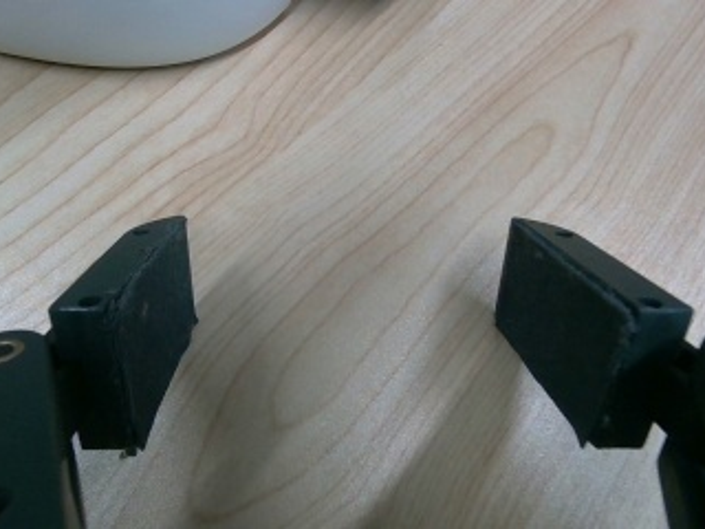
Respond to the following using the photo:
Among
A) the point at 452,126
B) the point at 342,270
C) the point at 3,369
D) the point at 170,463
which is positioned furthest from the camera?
the point at 452,126

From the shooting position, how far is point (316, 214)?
0.378ft

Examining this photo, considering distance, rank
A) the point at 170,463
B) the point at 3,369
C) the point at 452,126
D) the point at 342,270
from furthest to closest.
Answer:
the point at 452,126
the point at 342,270
the point at 170,463
the point at 3,369

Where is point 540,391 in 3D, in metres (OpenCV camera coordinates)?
(0.038, 0.026, 0.101)

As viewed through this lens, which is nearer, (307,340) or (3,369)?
(3,369)

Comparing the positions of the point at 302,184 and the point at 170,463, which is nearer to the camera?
the point at 170,463

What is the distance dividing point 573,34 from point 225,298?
0.131 metres

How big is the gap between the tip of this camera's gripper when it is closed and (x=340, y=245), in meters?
0.005

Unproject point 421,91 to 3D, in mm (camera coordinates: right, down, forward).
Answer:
(19, -48, 135)

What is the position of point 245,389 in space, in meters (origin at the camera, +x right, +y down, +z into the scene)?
(-0.022, 0.025, 0.096)

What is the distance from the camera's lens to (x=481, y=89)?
0.137 metres

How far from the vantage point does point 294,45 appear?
140 millimetres

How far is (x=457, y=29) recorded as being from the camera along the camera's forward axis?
0.483ft

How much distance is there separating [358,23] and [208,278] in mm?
93

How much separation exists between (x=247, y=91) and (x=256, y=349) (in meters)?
0.073

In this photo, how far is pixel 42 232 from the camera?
108mm

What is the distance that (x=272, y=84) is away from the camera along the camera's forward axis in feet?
0.434

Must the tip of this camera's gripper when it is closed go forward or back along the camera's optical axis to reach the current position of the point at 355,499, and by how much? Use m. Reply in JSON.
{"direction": "back", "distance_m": 0.018}

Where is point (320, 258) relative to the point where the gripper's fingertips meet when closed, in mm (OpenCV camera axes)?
(-4, 3, 3)

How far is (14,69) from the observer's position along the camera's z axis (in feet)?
0.422

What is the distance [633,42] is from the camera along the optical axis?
150 mm

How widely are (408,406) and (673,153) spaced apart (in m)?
0.099

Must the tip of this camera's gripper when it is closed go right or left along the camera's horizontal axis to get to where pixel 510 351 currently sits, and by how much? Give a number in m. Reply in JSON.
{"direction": "right", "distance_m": 0.037}

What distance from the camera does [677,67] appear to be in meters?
0.147

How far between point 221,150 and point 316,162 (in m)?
0.025

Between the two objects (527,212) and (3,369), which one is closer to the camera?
(3,369)

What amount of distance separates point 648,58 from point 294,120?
0.107m
